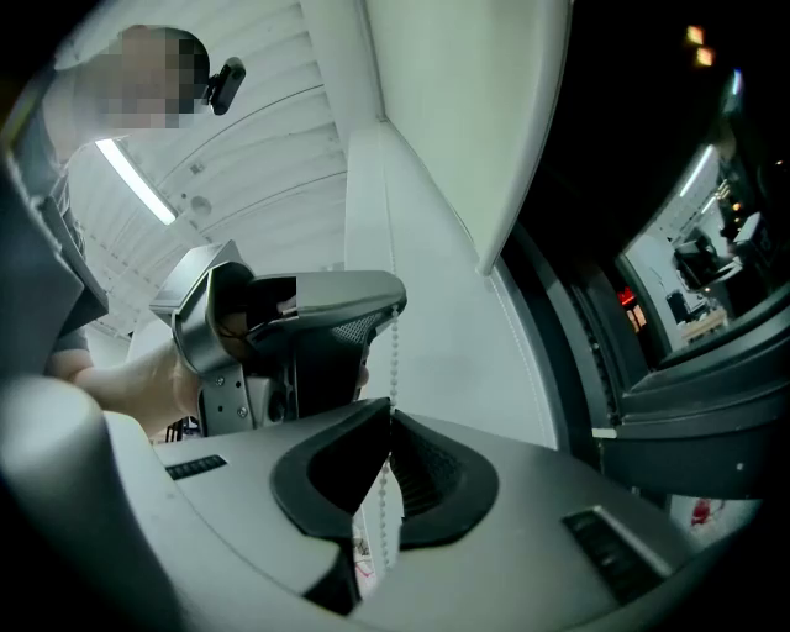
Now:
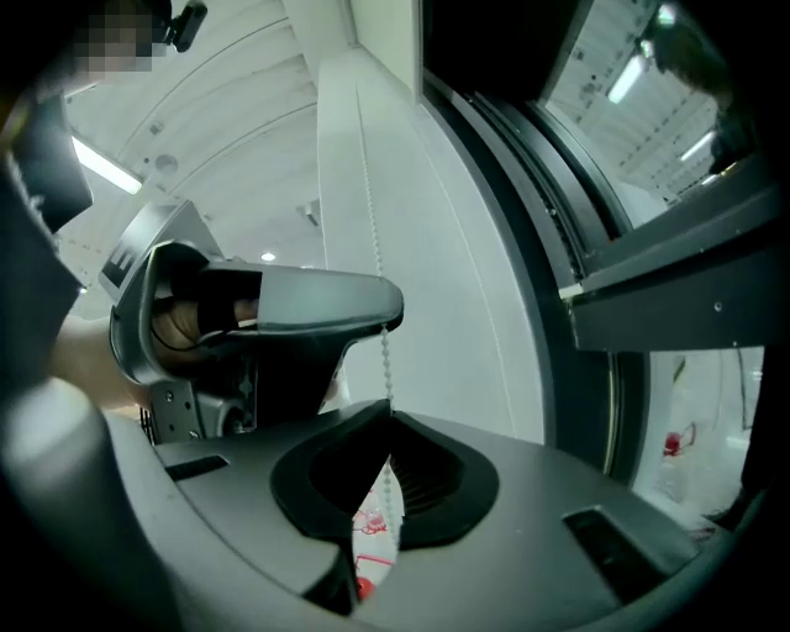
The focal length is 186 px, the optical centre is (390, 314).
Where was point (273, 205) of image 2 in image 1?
[298, 262]
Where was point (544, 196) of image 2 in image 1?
[588, 328]
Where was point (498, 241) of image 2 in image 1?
[534, 369]
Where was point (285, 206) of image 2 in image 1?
[310, 265]
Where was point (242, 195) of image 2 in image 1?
[271, 248]
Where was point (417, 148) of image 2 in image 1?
[449, 251]
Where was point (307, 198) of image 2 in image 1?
[332, 259]
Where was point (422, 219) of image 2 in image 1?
[455, 341]
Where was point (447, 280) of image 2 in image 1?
[478, 415]
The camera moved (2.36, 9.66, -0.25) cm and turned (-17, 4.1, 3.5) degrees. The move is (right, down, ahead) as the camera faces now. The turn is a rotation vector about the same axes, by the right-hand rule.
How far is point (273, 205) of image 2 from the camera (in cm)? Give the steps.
Same point in image 1: (298, 262)
Lens distortion: too large to triangulate
Depth ≈ 152.5 cm
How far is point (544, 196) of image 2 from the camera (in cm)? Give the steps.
Same point in image 1: (588, 328)
Lens distortion: too large to triangulate
Depth ≈ 16.3 cm
